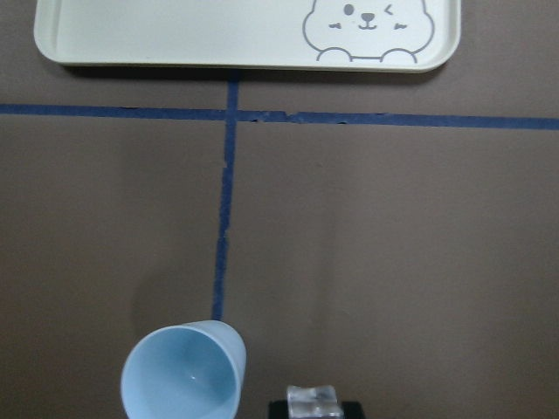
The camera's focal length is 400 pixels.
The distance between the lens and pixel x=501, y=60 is 342 millimeters.
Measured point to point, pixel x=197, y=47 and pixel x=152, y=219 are 160 millimeters apart.
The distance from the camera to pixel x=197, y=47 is 366 millimeters.
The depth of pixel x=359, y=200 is 341 millimeters.
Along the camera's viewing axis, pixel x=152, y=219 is 356 millimeters out.
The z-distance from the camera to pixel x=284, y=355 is 334 millimeters.
